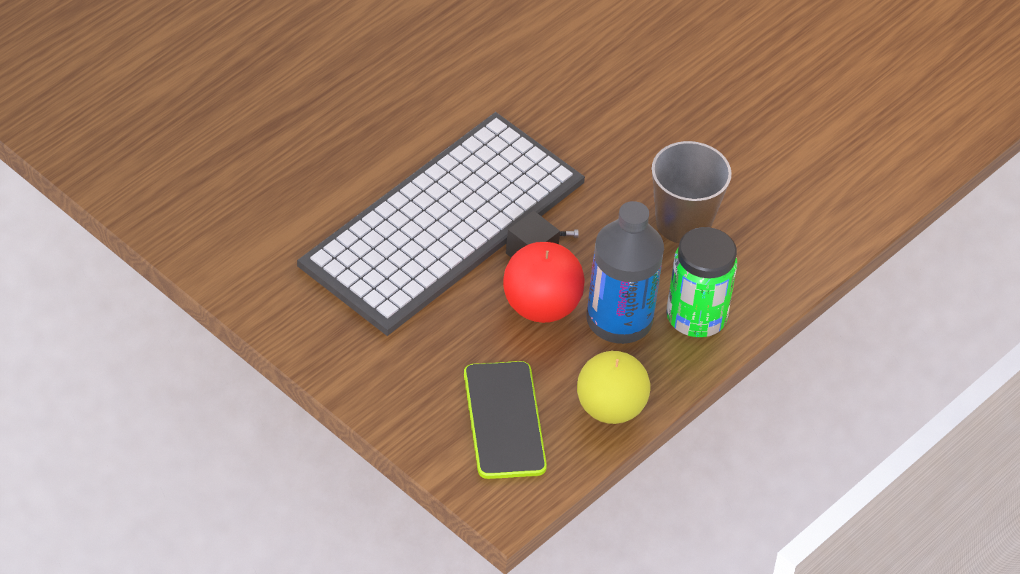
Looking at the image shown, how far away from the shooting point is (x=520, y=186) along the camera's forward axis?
3613 mm

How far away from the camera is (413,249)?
11.638 feet

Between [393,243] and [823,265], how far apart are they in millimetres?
452

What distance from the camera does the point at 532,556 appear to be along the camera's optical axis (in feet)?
13.430

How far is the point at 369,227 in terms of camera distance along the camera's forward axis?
3.563 metres

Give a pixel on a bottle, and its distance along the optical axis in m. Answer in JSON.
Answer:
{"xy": [625, 277], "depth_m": 3.425}

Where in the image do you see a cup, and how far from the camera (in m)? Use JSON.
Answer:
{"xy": [688, 187], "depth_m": 3.617}

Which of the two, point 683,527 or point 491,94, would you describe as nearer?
point 491,94

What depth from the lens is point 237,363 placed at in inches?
167.42

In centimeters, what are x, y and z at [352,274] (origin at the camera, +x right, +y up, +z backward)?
(-16.2, 1.2, -352.0)

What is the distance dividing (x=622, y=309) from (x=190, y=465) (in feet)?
2.854

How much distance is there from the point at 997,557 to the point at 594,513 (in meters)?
0.835

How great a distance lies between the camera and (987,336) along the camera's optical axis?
435.8 centimetres

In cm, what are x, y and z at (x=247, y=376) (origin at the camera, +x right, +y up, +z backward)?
(-32.6, -11.1, -424.1)

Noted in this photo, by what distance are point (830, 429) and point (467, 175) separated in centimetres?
82.2

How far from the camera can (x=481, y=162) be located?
3.631 m

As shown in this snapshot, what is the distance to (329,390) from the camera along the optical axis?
3.443 metres

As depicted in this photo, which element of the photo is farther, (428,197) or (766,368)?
(766,368)
